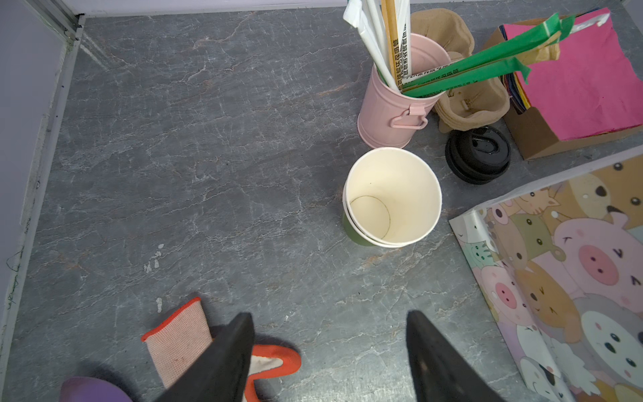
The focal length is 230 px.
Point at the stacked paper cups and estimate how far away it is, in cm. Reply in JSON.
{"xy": [389, 198], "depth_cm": 29.1}
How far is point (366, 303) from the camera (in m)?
0.296
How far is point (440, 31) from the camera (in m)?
0.389
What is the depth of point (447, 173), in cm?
35.5
